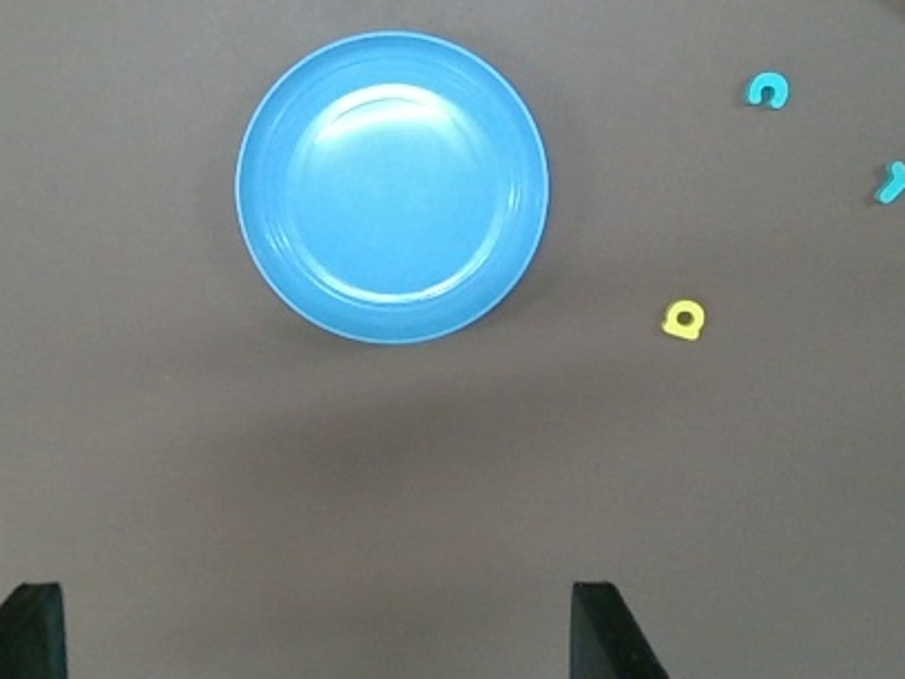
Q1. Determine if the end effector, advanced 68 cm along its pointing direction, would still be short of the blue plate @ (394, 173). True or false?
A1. false

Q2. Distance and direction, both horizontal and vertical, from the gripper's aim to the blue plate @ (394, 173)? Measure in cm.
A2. right 2.3 and up 9.5

